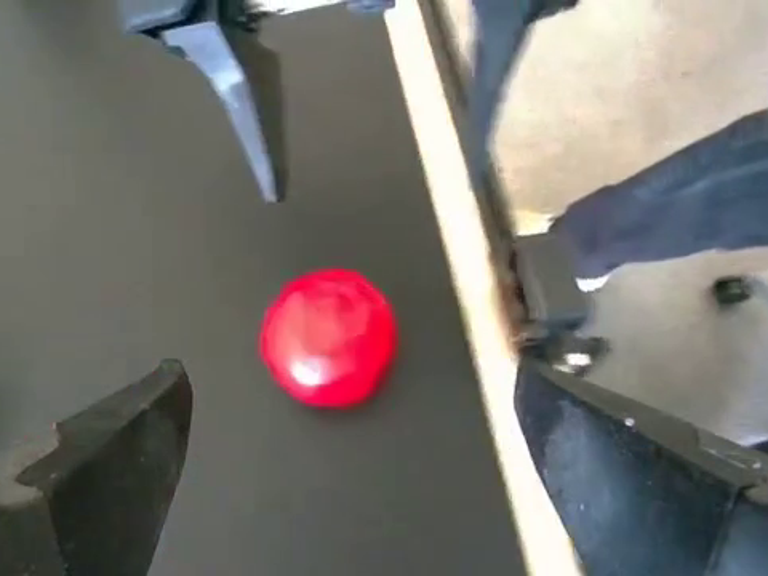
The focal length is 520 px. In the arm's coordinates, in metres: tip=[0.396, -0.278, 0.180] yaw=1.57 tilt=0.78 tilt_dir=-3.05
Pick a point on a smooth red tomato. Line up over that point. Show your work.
Smooth red tomato: at (328, 338)
Going straight down, the gripper lands at: (362, 471)
Gap right in the picture ≈ -0.012 m
Gap up in the picture ≈ 0.050 m
Picture right, in the arm's axes = (cos(yaw), sin(yaw)) = (cos(1.57), sin(1.57)) = (0.001, 1.000)
Picture up, in the arm's axes = (-sin(yaw), cos(yaw)) = (-1.000, 0.001)
Move = gap right · picture right + gap up · picture up = -0.012 · (0.001, 1.000) + 0.050 · (-1.000, 0.001) = (-0.050, -0.012) m
Goal = tip + move = (0.396, -0.278) + (-0.050, -0.012) = (0.346, -0.290) m
Distance to move = √((-0.050)² + (-0.012)²) = 0.051 m
Lined up to begin with (within 0.02 m)? 0.051 ≥ 0.02, so no
